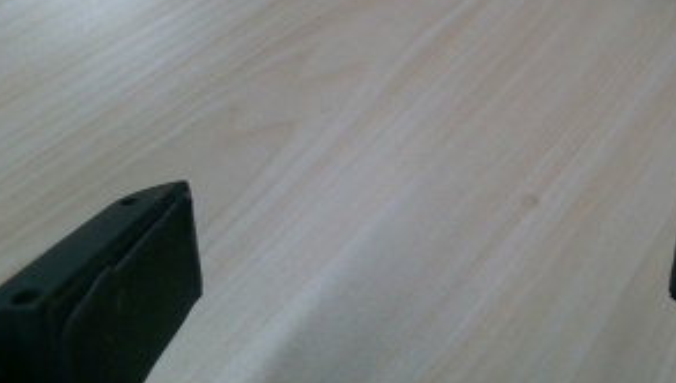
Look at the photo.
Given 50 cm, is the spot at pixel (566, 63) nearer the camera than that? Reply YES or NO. YES
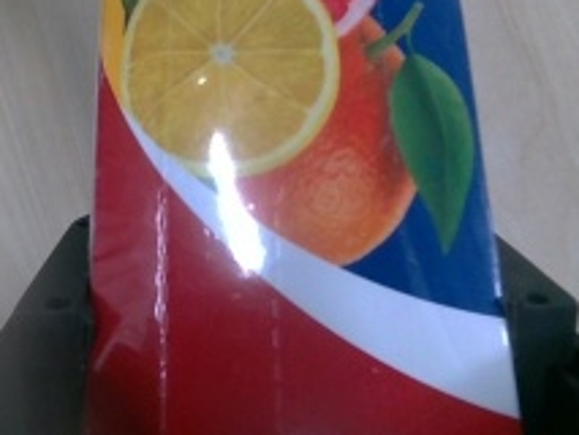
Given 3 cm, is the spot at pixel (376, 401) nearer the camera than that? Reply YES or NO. NO
